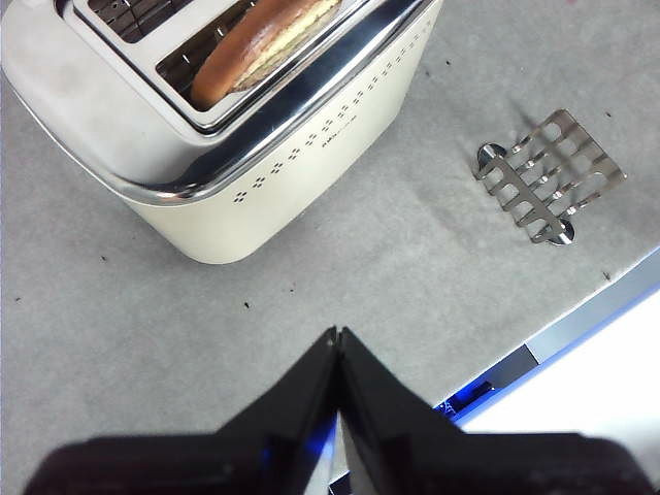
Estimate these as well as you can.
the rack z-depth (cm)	43.8
